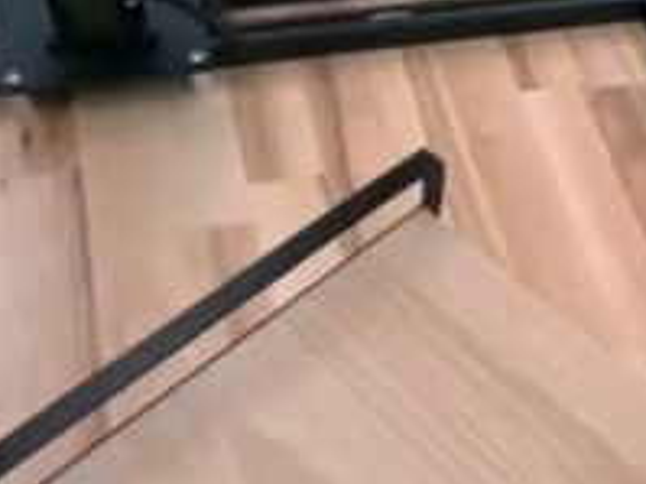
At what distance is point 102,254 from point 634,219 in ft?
1.026

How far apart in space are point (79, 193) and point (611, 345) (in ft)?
1.056

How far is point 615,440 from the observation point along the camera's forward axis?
37.9cm

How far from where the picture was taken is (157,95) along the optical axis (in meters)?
0.712

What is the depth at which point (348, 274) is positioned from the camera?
16.96 inches

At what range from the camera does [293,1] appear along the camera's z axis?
0.763 m

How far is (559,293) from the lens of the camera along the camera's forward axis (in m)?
0.602

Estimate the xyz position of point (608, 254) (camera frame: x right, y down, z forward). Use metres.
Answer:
(0.172, 0.006, 0.620)

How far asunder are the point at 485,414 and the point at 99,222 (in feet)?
1.071

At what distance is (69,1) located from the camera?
68.5 cm

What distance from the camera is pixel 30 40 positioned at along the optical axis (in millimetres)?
712

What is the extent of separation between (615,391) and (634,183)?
0.292 m

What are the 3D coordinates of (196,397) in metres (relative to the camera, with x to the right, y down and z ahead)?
(-0.044, 0.057, 0.398)

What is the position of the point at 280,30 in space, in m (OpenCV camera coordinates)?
(-0.022, -0.135, 0.729)

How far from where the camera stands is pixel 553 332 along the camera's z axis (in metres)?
0.411

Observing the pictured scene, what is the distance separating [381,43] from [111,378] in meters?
0.425

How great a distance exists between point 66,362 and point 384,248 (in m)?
0.226

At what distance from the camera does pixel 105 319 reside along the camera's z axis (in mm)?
605
